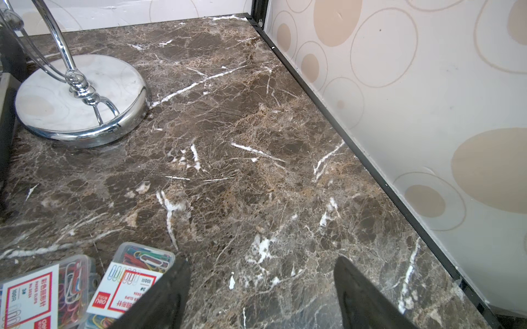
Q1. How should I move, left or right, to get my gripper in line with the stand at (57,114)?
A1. Left.

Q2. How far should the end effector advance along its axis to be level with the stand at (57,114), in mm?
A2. ~160 millimetres.

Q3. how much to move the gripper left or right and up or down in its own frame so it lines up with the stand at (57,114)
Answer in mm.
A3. 251 millimetres left / 37 millimetres up.

